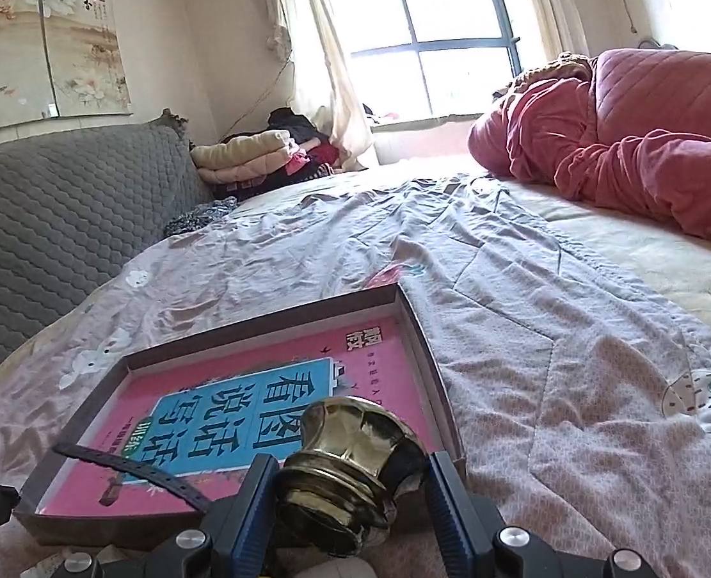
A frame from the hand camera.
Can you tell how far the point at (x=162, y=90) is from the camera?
I'd say 202.5 centimeters.

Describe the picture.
A gripper holds a shiny metal knob-like object over a bed, with a shallow box holding a Chinese-titled book in front of it and folded bedding and a bright window behind.

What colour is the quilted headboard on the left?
Dark grey.

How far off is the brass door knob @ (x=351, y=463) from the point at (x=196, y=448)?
About 19.1 centimeters.

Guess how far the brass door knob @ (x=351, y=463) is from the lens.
9.9 centimeters, roughly.

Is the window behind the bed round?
No, it's rectangular.

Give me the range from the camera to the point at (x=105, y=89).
Its depth is about 146.9 centimeters.

